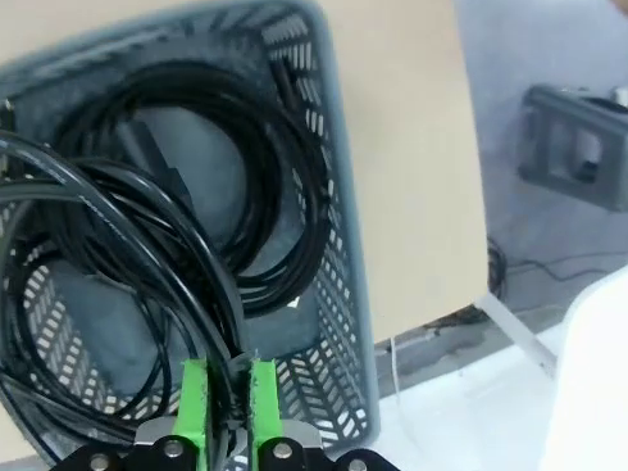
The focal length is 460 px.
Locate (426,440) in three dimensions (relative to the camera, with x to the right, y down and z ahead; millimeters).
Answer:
(377, 675, 1417)

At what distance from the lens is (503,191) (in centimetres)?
145.0

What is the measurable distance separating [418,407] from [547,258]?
73.9 cm

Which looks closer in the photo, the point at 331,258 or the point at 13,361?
the point at 13,361

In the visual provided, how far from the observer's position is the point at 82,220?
274mm

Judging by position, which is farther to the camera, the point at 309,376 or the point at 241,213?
the point at 309,376

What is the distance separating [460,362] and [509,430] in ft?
1.156

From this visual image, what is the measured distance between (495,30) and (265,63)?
118.1 centimetres

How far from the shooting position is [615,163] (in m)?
1.075

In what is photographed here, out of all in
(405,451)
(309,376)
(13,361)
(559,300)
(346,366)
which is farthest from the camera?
(559,300)

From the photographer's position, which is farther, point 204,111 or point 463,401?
point 463,401

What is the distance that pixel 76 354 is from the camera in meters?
0.332

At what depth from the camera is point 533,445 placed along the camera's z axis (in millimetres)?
1325

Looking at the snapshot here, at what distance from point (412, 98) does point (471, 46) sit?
3.454ft

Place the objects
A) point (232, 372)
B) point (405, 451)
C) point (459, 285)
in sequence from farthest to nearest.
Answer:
point (405, 451), point (459, 285), point (232, 372)

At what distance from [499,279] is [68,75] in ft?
5.182

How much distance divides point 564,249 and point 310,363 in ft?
5.121

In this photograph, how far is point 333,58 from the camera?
20.7 cm

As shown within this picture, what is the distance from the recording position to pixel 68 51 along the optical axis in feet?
0.591

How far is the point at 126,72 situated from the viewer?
0.292 metres

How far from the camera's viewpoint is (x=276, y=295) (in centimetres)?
28.8

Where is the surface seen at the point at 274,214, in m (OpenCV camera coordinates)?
(-0.029, -0.016, 0.351)

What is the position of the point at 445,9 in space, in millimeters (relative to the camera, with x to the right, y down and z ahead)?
(104, -180, 332)
